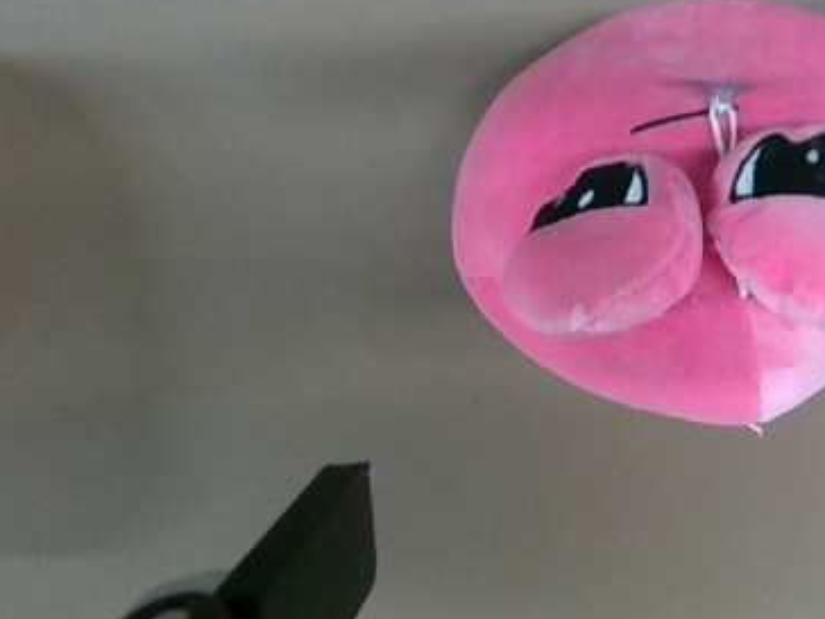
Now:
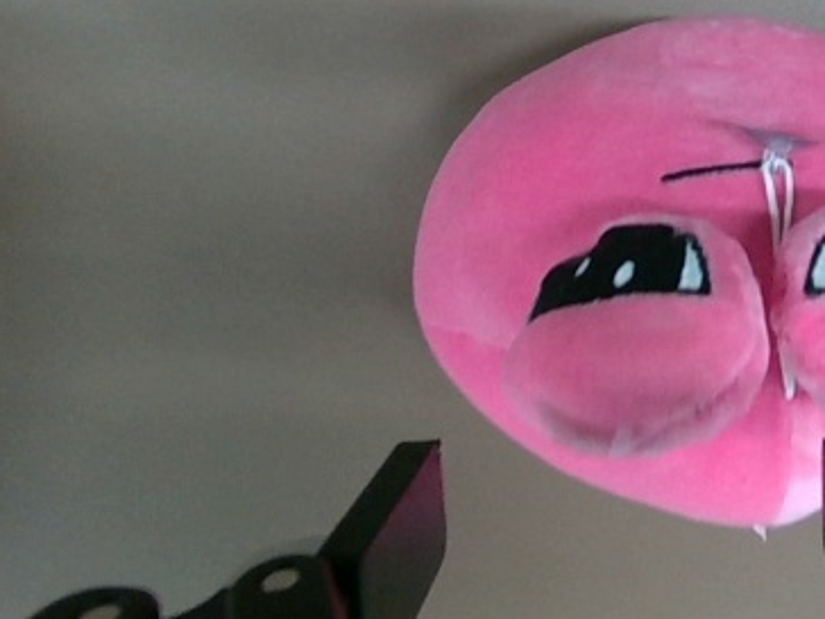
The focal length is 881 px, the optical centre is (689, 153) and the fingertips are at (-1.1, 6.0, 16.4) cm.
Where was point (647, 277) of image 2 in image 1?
[601, 198]
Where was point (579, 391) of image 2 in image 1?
[547, 284]
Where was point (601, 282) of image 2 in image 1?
[569, 207]
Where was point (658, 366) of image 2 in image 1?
[605, 260]
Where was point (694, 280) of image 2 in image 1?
[636, 195]
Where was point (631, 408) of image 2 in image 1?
[584, 293]
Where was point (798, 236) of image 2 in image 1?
[729, 160]
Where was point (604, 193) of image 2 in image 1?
[585, 148]
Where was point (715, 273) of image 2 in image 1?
[653, 189]
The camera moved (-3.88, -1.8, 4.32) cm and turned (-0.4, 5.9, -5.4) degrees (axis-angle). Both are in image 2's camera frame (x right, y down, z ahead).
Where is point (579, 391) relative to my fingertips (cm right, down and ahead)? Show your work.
Match in image 1: (547, 284)
Lens distortion: small
With the camera's turn undone = (547, 284) rotated by (0.4, -5.9, 5.4) degrees = (441, 262)
Parallax in x = 441 - 579 = -138 px
Pixels from centre = 441 - 689 = -248 px
Depth = (focal length · move right - pixels from centre · move ahead) / parallax = (881 · (-3.88) - (-248) · 4.32) / (-138) = (-3418.28 - (-1071.36)) / (-138) = -2346.92 / (-138) = 17.0 cm
Right of the camera = (x - centre x) · depth / focal length = (579 - 689) · 17.0 / 881 = -2.1 cm
Down from the camera = (y - centre y) · depth / focal length = (391 - 153) · 17.0 / 881 = 4.6 cm
Offset = (right, down, depth) - fingertips = (-2.1, 4.6, 17.0) - (-1.1, 6.0, 16.4) = (-1.0, -1.4, 0.6) cm
Between the fingers? maybe
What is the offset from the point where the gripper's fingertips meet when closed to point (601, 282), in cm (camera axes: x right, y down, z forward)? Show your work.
Match in image 1: (569, 207)
Lens distortion: small
With the camera's turn undone = (569, 207) rotated by (0.4, -5.9, 5.4) degrees = (471, 186)
Parallax in x = 471 - 601 = -130 px
Pixels from centre = 471 - 689 = -218 px
Depth = (focal length · move right - pixels from centre · move ahead) / parallax = (881 · (-3.88) - (-218) · 4.32) / (-130) = (-3418.28 - (-941.76)) / (-130) = -2476.52 / (-130) = 19.1 cm
Right of the camera = (x - centre x) · depth / focal length = (601 - 689) · 19.1 / 881 = -1.9 cm
Down from the camera = (y - centre y) · depth / focal length = (282 - 153) · 19.1 / 881 = 2.8 cm
Offset = (right, down, depth) - fingertips = (-1.9, 2.8, 19.1) - (-1.1, 6.0, 16.4) = (-0.8, -3.2, 2.7) cm
Between the fingers? no
